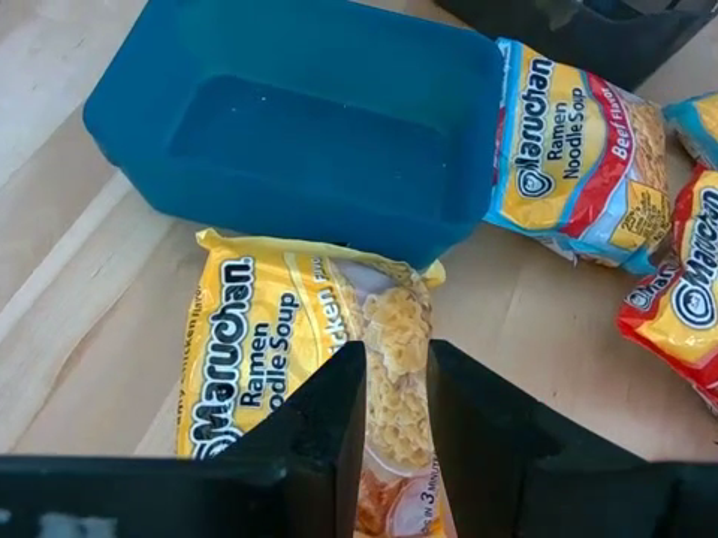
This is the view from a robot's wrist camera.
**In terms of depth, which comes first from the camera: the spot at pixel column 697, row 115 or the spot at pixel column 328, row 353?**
spot at pixel column 328, row 353

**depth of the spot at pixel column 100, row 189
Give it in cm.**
26.8

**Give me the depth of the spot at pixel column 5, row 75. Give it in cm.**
29.1

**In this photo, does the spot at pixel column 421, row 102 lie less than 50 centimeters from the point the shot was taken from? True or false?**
True.

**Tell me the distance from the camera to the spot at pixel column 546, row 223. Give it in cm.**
25.7

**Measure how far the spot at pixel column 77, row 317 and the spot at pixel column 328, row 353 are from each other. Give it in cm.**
13.1

